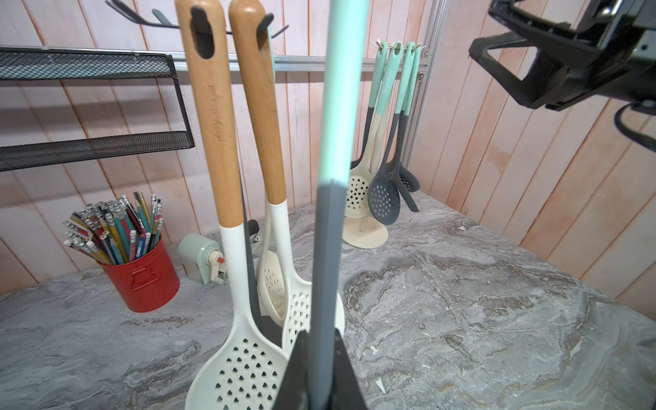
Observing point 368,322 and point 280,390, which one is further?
point 368,322

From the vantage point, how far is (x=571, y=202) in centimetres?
55.8

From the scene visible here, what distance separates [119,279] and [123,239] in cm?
6.7

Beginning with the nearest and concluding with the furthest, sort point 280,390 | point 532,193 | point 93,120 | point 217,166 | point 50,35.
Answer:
point 280,390 → point 217,166 → point 50,35 → point 93,120 → point 532,193

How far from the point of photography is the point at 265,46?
5.32 inches

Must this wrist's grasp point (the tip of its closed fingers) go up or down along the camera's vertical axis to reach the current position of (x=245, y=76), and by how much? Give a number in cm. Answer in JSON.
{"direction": "up", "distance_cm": 12.4}

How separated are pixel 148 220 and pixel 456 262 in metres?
0.649

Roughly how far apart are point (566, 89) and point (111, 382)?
0.623 m

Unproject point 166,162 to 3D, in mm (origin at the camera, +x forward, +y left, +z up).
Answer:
(511, 346, 98)

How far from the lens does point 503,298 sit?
1.548 feet

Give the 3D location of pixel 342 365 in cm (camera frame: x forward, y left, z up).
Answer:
(7.3, -0.7, -4.6)

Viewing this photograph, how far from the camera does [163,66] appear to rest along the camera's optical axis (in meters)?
0.332

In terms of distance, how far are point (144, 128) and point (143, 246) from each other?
24.6cm

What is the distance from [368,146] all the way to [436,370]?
387mm

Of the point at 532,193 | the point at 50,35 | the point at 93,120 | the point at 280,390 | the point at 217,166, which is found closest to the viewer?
the point at 280,390

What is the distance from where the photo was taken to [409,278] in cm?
50.5

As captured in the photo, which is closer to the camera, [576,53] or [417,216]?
[576,53]

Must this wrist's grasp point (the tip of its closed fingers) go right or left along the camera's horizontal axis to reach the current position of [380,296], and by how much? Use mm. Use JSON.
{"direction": "right", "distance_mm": 118}

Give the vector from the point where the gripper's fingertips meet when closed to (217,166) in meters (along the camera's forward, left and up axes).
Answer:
(0.047, 0.065, 0.076)

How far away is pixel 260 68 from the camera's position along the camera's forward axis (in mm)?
134

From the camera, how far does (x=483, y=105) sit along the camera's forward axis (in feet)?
2.174

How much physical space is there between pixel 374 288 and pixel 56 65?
0.576m

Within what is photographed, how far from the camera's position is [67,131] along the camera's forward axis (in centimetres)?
41.1

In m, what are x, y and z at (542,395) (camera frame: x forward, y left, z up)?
(0.338, -0.327, -0.257)

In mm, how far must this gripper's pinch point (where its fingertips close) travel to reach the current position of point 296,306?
181

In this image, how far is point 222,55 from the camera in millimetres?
118

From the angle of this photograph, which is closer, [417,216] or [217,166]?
[217,166]
